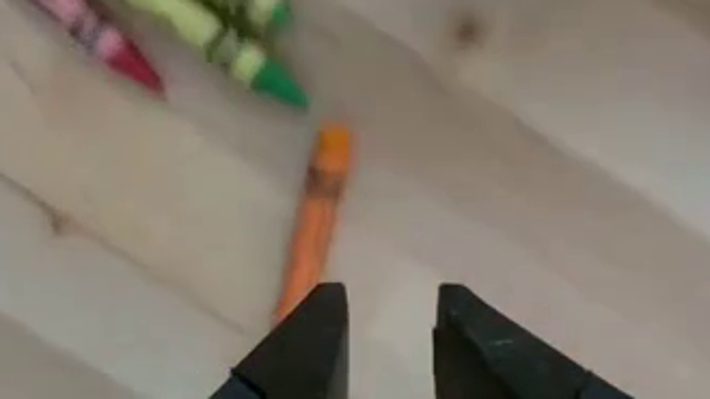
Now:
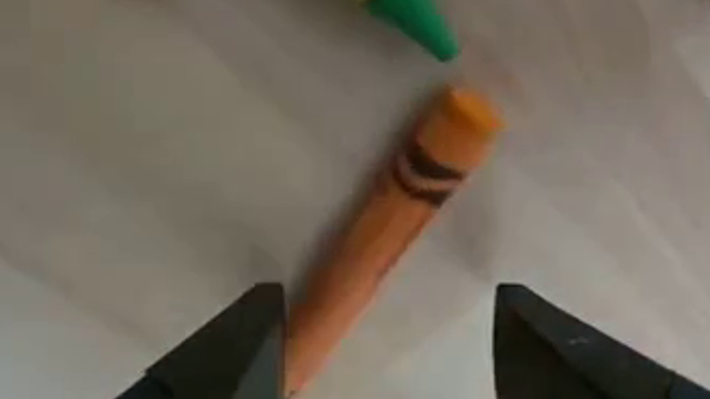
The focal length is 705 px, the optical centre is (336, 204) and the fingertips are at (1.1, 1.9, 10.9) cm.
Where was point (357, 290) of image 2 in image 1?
[314, 262]
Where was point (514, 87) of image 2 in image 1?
[360, 120]
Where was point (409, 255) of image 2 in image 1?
[335, 234]
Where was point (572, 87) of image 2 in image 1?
[399, 114]
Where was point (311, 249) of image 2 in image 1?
[285, 244]
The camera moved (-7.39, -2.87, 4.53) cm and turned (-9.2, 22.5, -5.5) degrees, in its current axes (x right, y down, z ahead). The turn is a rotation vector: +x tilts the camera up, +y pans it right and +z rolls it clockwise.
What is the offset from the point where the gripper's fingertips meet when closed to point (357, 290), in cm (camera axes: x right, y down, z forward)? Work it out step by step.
Same point in image 1: (314, 262)
Lens distortion: small
Without the rotation = (314, 262) rotated by (9.2, -22.5, 5.5) degrees = (17, 130)
Disparity in x = 17 - 357 = -340 px
Pixels from centre = 17 - 336 = -319 px
Depth = (focal length · move right - pixels from centre · move ahead) / disparity = (705 · (-7.39) - (-319) · 4.53) / (-340) = (-5209.95 - (-1445.07)) / (-340) = -3764.88 / (-340) = 11.1 cm
Right of the camera = (x - centre x) · depth / focal length = (357 - 336) · 11.1 / 705 = 0.3 cm
Down from the camera = (y - centre y) · depth / focal length = (290 - 204) · 11.1 / 705 = 1.4 cm
Offset = (right, down, depth) - fingertips = (0.3, 1.4, 11.1) - (1.1, 1.9, 10.9) = (-0.8, -0.5, 0.2) cm
Would closing now pinch that exact spot? yes
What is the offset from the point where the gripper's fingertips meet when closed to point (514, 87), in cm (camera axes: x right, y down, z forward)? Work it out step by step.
Same point in image 1: (360, 120)
Lens distortion: small
Without the rotation = (360, 120) rotated by (9.2, -22.5, 5.5) degrees = (82, -20)
Disparity in x = 82 - 514 = -432 px
Pixels from centre = 82 - 336 = -254 px
Depth = (focal length · move right - pixels from centre · move ahead) / disparity = (705 · (-7.39) - (-254) · 4.53) / (-432) = (-5209.95 - (-1150.62)) / (-432) = -4059.33 / (-432) = 9.4 cm
Right of the camera = (x - centre x) · depth / focal length = (514 - 336) · 9.4 / 705 = 2.4 cm
Down from the camera = (y - centre y) · depth / focal length = (87 - 204) · 9.4 / 705 = -1.6 cm
Offset = (right, down, depth) - fingertips = (2.4, -1.6, 9.4) - (1.1, 1.9, 10.9) = (1.3, -3.5, -1.5) cm
Would closing now pinch that exact spot? no
